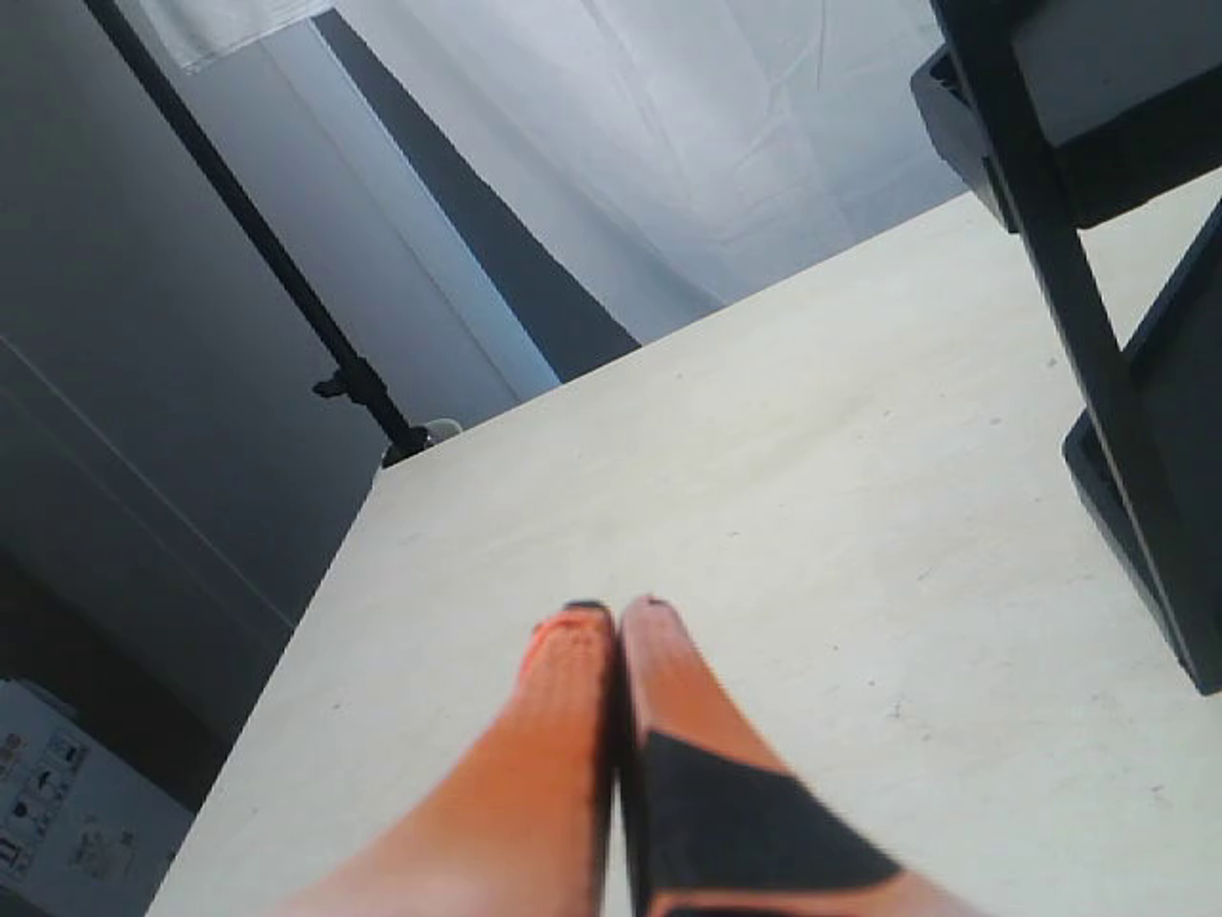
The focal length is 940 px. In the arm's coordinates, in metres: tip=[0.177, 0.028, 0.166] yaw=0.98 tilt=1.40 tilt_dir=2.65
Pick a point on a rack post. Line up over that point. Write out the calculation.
Rack post: pixel (1091, 342)
Where the gripper would land: below the picture
Error right in the picture ~ 0.096 m
Error up in the picture ~ 0.135 m
Picture right, in the arm's axes = (cos(yaw), sin(yaw)) = (cos(0.98), sin(0.98)) = (0.557, 0.830)
Picture up, in the arm's axes = (-sin(yaw), cos(yaw)) = (-0.830, 0.557)
Move = error right * picture right + error up * picture up = 0.096 * (0.557, 0.830) + 0.135 * (-0.830, 0.557) = (-0.059, 0.155) m
Target = tip + move = (0.177, 0.028) + (-0.059, 0.155) = (0.118, 0.183) m
Distance to move = sqrt((-0.059)**2 + 0.155**2) = 0.166 m
Lined up before the move (within 0.02 m)? 0.166 >= 0.02, so no
